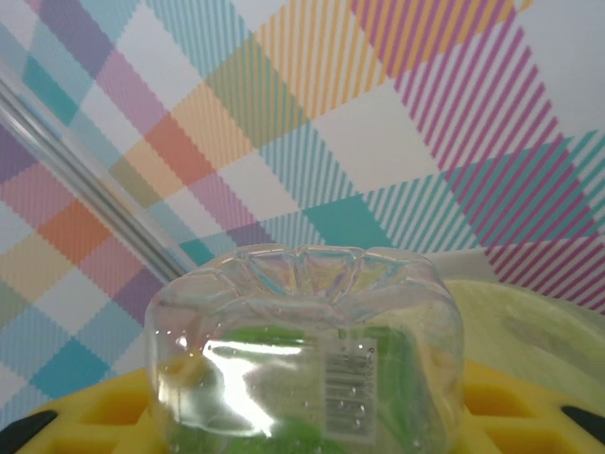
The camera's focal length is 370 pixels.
### Checking: how far is the green-labelled bottle seen at <307, 351> from my camera right now in centimeters? Answer in JSON.
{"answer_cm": 6.1}

### Checking: how far is the surface at <113, 29> from my camera right now in centimeters? Answer in JSON.
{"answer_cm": 39.3}

### Checking: how far is the surface at <527, 48> from my camera right now in centimeters? Answer in JSON.
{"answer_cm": 22.1}

### Checking: how far is the surface at <477, 113> from my camera right now in centimeters? Answer in JSON.
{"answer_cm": 26.1}

### Checking: how far is the surface at <383, 161> from my camera right now in centimeters? Answer in JSON.
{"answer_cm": 33.1}

### Checking: how far is the surface at <377, 44> from my camera right now in centimeters? Answer in JSON.
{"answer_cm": 26.5}

